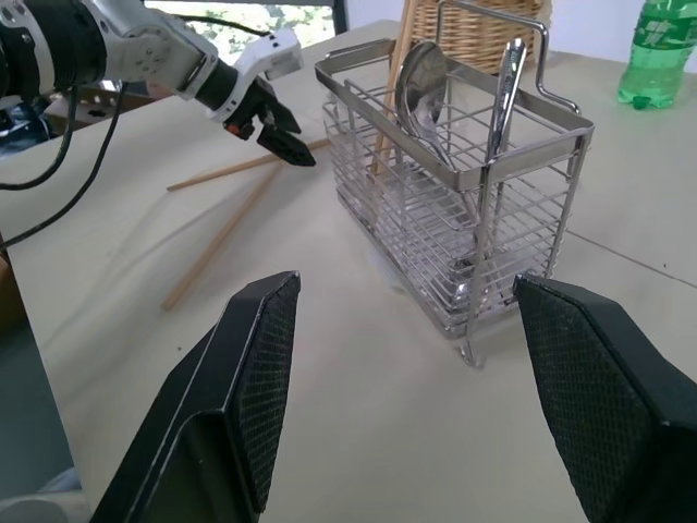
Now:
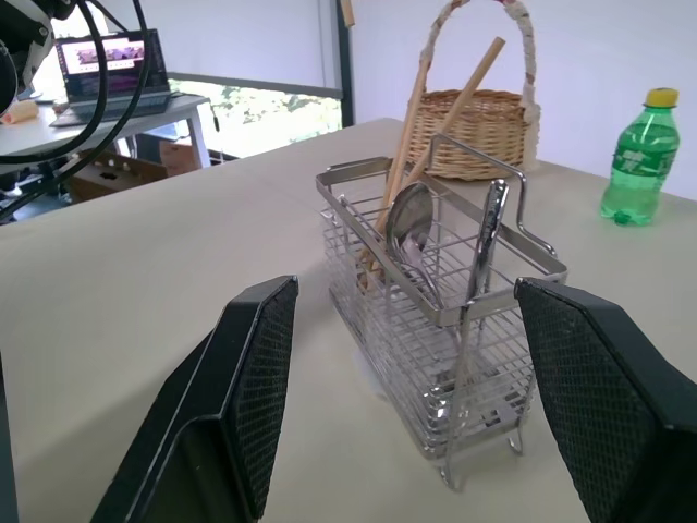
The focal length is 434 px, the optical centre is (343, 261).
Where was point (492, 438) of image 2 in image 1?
[511, 316]
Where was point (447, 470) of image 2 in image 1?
[467, 349]
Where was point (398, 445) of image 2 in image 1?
[417, 330]
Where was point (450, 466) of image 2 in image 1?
[471, 345]
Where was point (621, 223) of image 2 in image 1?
[640, 108]
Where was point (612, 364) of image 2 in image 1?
on the gripper
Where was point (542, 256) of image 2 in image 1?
[565, 116]
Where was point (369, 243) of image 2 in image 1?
[377, 121]
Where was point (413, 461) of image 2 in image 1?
[434, 343]
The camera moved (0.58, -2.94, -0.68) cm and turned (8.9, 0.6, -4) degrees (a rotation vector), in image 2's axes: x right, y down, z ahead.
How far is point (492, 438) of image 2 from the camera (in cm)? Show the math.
Match in image 1: (511, 316)
Lens distortion: small
Corrected for the turn = (511, 316) rotated by (-8.9, -0.6, 4) degrees = (505, 398)
Disparity in y = 398 − 438 = -40 px
Pixels from centre = 398 − 261 = 137 px
Depth = (focal length × move down − pixels from centre × move ahead) ÷ disparity = (434 × (-2.94) − 137 × (-0.68)) ÷ (-40) = (-1275.96 − (-93.16)) ÷ (-40) = -1182.8 ÷ (-40) = 29.6 cm
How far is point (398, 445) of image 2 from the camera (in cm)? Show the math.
Match in image 1: (417, 330)
Lens distortion: small
Corrected for the turn = (417, 330) rotated by (-8.9, -0.6, 4) degrees = (408, 406)
Disparity in y = 406 − 445 = -39 px
Pixels from centre = 406 − 261 = 145 px
Depth = (focal length × move down − pixels from centre × move ahead) ÷ disparity = (434 × (-2.94) − 145 × (-0.68)) ÷ (-39) = (-1275.96 − (-98.6)) ÷ (-39) = -1177.36 ÷ (-39) = 30.2 cm
